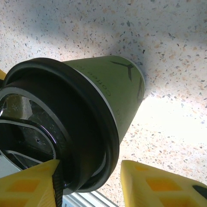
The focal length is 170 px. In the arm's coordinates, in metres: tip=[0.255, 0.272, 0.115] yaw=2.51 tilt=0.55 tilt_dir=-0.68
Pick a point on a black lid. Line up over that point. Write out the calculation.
Black lid: at (59, 129)
Spot straight below the gripper: (91, 167)
Gap right in the picture: about -0.012 m
Gap up in the picture: about 0.026 m
Picture right, in the arm's axes = (cos(yaw), sin(yaw)) = (cos(2.51), sin(2.51)) = (-0.807, 0.590)
Picture up, in the arm's axes = (-sin(yaw), cos(yaw)) = (-0.590, -0.807)
Move = gap right * picture right + gap up * picture up = -0.012 * (-0.807, 0.590) + 0.026 * (-0.590, -0.807) = (-0.006, -0.028) m
Goal = tip + move = (0.255, 0.272) + (-0.006, -0.028) = (0.249, 0.244) m
Distance to move = sqrt((-0.006)^2 + (-0.028)^2) = 0.029 m
Lined up before moving (within 0.02 m)? 0.029 >= 0.02, so no
